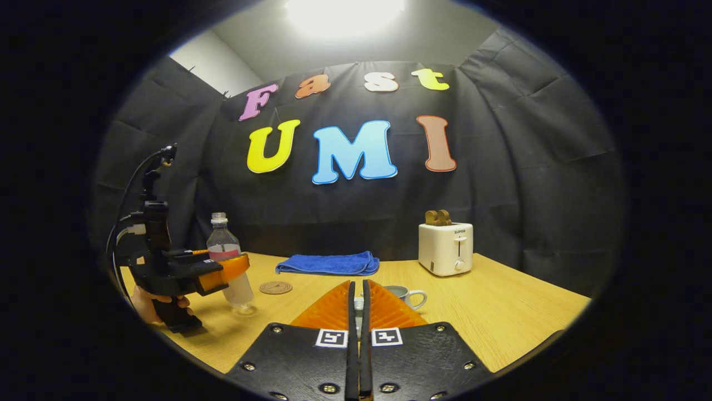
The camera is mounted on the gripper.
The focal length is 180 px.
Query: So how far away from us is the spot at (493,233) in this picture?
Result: 57.2 centimetres
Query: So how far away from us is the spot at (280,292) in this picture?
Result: 35.4 centimetres
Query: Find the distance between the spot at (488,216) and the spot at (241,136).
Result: 131.2 centimetres
